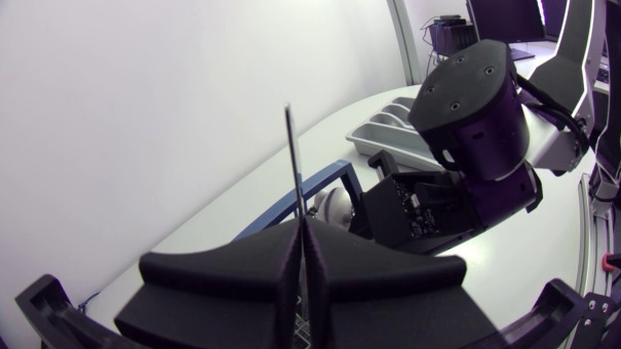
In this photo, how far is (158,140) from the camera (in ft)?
1.76

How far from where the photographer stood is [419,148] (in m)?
0.53

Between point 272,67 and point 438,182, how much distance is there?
71.1 cm

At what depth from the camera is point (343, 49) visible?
2.947ft

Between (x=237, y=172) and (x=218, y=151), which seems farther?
(x=237, y=172)

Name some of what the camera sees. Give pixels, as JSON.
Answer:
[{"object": "thin flat utensil", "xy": [294, 161]}]

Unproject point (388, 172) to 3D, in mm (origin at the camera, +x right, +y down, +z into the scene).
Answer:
(71, -1, 203)

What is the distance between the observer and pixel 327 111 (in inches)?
36.40

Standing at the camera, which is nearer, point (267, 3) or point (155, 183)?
point (155, 183)

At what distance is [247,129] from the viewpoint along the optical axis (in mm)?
713

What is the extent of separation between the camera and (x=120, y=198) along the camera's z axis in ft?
1.60

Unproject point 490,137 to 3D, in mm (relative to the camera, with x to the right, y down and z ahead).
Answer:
(78, -15, 78)

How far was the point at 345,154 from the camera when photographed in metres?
0.64

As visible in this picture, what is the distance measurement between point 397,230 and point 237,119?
0.66m

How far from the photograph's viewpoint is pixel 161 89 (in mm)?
505

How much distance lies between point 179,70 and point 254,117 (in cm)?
28.5

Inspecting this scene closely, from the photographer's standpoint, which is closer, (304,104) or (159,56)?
(159,56)

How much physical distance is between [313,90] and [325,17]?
1.076 feet
